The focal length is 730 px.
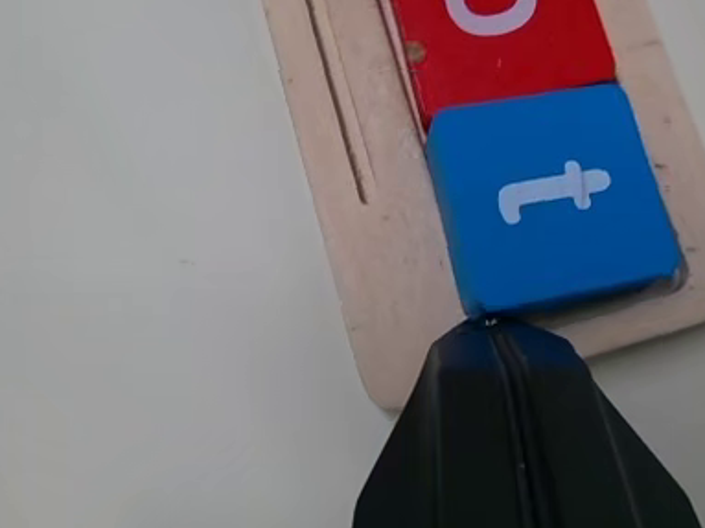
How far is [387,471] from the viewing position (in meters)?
0.076

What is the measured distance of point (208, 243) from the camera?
0.125 meters

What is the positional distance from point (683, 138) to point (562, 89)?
2.5 centimetres

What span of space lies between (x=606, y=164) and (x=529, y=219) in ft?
0.045

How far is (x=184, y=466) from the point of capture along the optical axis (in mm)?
116

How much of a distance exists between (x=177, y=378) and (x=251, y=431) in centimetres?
1.5

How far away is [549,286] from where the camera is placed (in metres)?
0.094

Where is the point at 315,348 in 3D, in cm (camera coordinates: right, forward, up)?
(-0.6, 11.8, -1.4)

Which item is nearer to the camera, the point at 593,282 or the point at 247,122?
the point at 593,282

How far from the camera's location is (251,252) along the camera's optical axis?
123 mm

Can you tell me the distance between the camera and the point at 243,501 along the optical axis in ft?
0.374

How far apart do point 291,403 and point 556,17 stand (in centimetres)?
7.2

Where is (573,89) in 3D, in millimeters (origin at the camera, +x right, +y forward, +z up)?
(31, 101, 25)

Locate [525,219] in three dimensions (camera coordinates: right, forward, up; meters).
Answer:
(0.023, 0.097, 0.006)

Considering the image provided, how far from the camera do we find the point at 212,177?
127mm

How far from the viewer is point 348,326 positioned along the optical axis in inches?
4.22

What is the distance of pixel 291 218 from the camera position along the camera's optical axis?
0.407ft

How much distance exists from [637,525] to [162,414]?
8.0 centimetres
